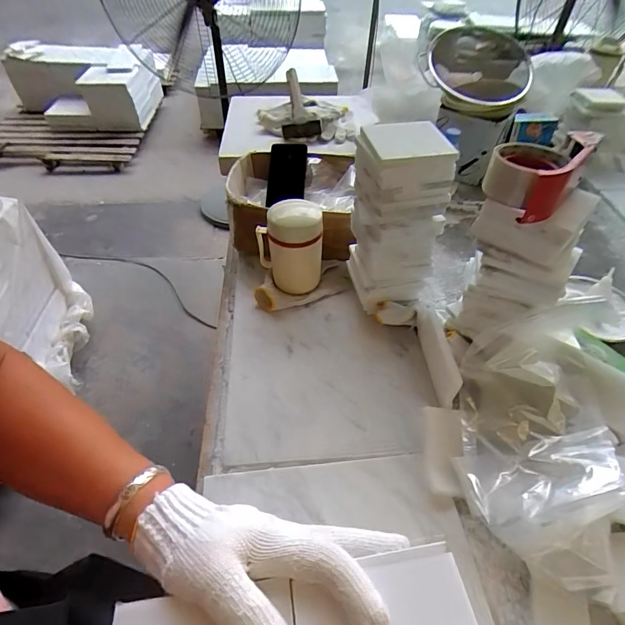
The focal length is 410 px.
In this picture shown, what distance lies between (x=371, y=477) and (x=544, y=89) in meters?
1.07

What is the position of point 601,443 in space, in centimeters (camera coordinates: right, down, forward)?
(34.8, 15.8, 49.5)

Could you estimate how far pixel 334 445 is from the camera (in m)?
0.56

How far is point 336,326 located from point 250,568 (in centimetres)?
47.8

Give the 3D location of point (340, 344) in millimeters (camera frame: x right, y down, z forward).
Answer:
(47, 53, 676)

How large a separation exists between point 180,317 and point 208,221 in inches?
23.88

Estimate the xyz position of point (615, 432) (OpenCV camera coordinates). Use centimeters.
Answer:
(38.2, 15.1, 52.0)

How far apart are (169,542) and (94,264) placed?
1.91 meters

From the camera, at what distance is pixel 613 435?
19.97 inches

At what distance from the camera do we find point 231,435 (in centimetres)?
57.0

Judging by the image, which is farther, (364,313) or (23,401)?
(364,313)

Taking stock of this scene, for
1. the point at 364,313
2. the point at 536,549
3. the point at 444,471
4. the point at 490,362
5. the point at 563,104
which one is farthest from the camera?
the point at 563,104

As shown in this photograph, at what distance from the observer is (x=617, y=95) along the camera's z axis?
0.91 m

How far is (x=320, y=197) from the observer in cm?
87.5

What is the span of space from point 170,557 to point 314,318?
484 millimetres

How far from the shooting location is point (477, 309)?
1.942 ft

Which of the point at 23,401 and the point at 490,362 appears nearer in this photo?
the point at 23,401

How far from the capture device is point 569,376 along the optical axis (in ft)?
1.86

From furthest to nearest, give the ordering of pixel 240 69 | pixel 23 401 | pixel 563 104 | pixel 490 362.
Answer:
1. pixel 240 69
2. pixel 563 104
3. pixel 490 362
4. pixel 23 401

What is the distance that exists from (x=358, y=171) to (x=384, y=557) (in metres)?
0.49

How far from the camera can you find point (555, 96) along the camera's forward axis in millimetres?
1083

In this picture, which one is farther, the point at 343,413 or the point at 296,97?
the point at 296,97

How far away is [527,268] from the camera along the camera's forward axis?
0.49 metres
